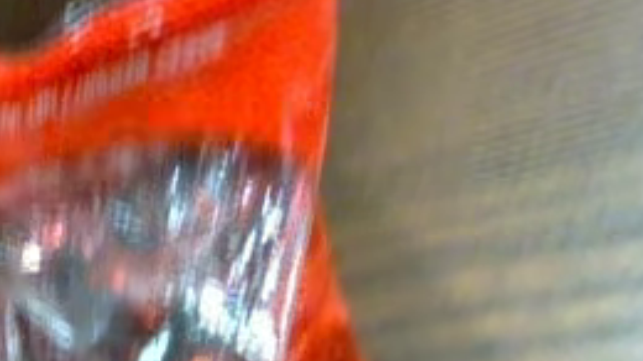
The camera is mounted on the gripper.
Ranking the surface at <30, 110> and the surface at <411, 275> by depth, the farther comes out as the surface at <411, 275>.
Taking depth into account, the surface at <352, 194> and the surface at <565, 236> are 1.7 inches apart.
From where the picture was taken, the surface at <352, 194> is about 6.5 inches away.
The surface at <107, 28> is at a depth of 5.7 inches.
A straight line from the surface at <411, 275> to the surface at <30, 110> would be 3.3 inches long.
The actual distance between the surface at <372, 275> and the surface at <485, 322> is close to 1.0 inches.
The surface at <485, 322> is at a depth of 6.9 inches.
